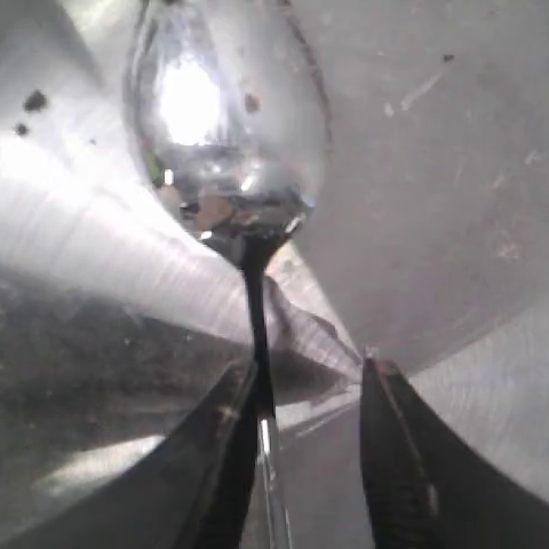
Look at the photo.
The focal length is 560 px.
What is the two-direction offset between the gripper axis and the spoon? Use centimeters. 1.8cm to the left, 5.2cm up.
